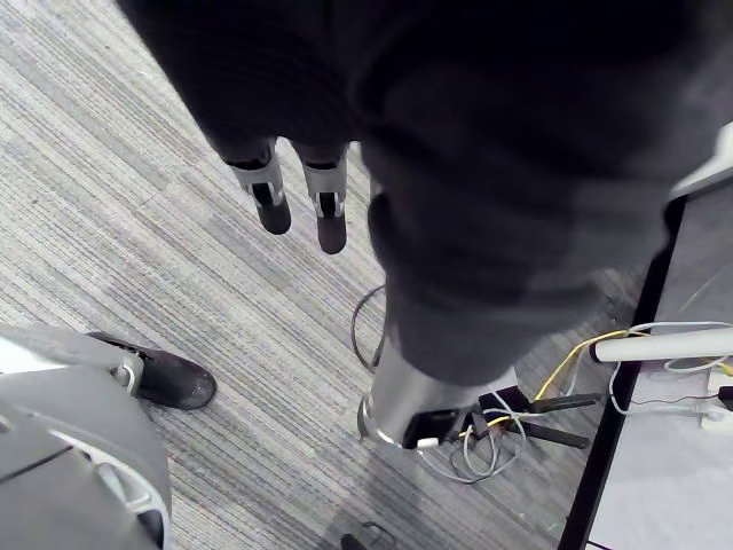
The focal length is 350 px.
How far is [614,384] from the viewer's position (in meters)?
0.775

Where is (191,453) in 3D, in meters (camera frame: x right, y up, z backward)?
(-0.282, -0.251, -0.524)

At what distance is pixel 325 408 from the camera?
2.053ft

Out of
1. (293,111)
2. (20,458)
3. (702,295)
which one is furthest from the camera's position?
(702,295)

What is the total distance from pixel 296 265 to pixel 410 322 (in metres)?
0.559

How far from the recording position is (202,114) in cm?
8.9

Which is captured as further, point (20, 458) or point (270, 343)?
point (270, 343)

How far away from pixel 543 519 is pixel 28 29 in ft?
4.210

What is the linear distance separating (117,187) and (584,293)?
0.657m

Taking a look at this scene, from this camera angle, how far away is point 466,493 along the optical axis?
2.403ft

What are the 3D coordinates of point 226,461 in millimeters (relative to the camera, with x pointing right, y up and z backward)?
(-238, -274, -544)

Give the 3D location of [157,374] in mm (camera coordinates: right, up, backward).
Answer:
(-311, -122, -486)

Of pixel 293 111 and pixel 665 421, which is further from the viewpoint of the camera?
pixel 665 421

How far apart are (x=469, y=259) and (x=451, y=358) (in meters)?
0.043

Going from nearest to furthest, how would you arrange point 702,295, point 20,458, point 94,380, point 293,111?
point 293,111, point 20,458, point 94,380, point 702,295

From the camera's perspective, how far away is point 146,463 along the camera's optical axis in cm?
20.4

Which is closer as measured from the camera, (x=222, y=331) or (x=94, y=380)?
(x=94, y=380)

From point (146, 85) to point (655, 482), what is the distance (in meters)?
1.155

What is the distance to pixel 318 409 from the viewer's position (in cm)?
62.0

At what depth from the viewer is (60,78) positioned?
0.519 metres

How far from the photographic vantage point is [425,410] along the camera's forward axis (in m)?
0.147

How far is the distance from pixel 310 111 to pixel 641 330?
92.2 centimetres

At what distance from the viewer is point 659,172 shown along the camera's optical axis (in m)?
0.046
